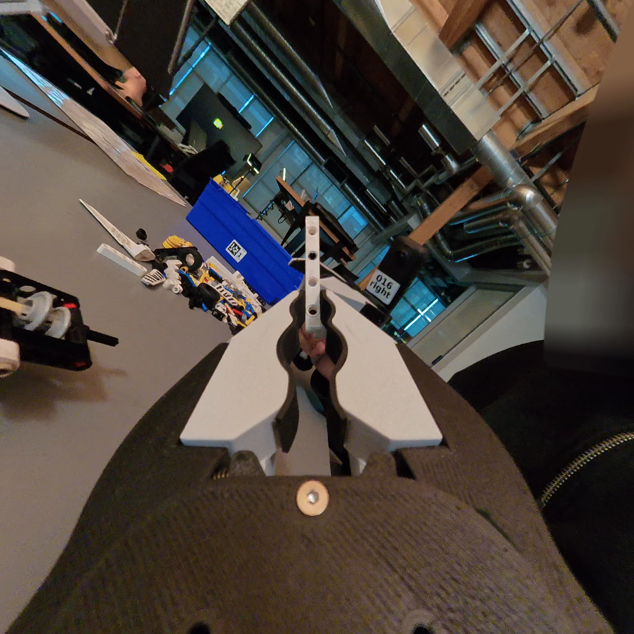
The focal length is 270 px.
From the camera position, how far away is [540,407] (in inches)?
9.45

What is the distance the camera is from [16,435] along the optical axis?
0.101 metres

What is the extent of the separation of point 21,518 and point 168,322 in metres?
0.165

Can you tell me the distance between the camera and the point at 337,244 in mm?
1824

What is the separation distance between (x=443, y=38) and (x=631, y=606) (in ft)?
11.847

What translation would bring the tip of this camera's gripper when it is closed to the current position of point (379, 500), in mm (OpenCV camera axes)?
(12, 49, -103)

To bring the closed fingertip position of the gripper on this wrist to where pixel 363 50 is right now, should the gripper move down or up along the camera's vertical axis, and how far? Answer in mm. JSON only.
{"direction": "up", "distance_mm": 3308}

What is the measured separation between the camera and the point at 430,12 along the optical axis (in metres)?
2.603

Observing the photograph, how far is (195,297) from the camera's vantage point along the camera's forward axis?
0.300 metres

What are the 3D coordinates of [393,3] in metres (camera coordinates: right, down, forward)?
(0.612, -2.509, 2.131)

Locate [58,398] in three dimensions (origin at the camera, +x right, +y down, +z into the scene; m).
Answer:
(-0.119, 0.037, 0.122)

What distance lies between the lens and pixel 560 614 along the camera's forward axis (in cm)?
3.8

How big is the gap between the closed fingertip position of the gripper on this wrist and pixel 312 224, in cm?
3.9

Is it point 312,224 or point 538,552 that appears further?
point 312,224

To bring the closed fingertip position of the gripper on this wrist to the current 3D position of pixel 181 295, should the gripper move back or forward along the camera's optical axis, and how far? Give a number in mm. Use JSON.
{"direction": "forward", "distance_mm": 141}

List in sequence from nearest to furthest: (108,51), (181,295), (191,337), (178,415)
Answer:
(178,415)
(191,337)
(181,295)
(108,51)

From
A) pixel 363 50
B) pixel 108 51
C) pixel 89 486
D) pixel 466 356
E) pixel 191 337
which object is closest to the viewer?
pixel 89 486

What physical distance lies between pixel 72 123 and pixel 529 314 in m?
3.668

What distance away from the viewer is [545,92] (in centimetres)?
246.4

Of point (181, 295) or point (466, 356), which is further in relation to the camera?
point (466, 356)

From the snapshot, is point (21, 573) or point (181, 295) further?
point (181, 295)

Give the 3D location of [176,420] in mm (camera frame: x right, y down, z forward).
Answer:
(-36, 27, 68)

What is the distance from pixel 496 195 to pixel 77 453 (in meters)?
3.249

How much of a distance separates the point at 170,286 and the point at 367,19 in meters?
3.226

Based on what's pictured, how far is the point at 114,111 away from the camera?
77.95 inches

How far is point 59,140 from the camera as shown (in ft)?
1.169

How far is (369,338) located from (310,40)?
5.706m
